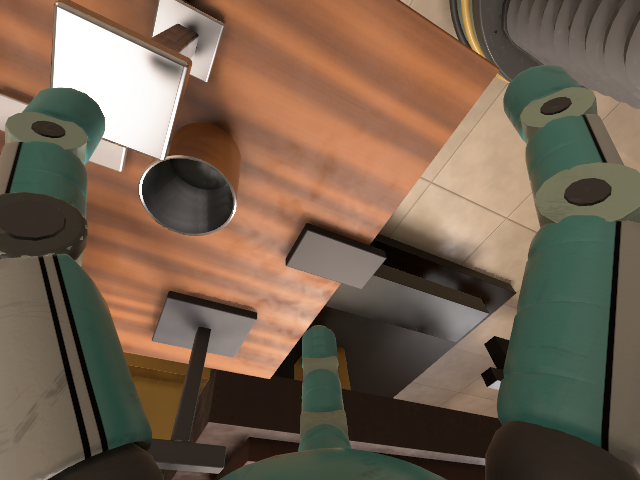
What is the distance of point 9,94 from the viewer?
10.24 inches

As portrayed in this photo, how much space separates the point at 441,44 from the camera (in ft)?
0.877

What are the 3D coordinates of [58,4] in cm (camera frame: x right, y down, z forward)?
(-9.4, -8.4, 12.4)

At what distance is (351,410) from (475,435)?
0.523 m

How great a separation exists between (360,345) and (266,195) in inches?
62.27

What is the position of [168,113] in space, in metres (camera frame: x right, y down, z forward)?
(-0.066, -0.055, 0.150)

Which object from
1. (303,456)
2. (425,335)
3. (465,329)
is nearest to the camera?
(303,456)

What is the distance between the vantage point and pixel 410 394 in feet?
7.476

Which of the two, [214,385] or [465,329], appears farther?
[465,329]

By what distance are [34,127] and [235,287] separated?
341 mm

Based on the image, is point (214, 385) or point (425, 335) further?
point (425, 335)

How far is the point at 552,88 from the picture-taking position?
9.2 centimetres

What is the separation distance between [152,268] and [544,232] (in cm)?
39.2

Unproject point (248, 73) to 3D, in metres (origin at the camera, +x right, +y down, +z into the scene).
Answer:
(-0.056, -0.130, 0.269)

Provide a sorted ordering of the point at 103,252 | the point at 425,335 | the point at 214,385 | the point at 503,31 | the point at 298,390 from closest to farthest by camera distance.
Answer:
the point at 103,252 → the point at 503,31 → the point at 214,385 → the point at 298,390 → the point at 425,335

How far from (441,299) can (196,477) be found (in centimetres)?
100.2

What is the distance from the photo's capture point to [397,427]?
3.672 ft

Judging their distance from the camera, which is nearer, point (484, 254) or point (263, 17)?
point (263, 17)

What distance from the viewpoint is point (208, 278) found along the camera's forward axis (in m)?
0.399

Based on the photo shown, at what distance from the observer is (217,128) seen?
28.7 cm

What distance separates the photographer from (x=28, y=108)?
3.56 inches

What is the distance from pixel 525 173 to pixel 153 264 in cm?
134.3

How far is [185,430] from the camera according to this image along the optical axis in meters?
0.338
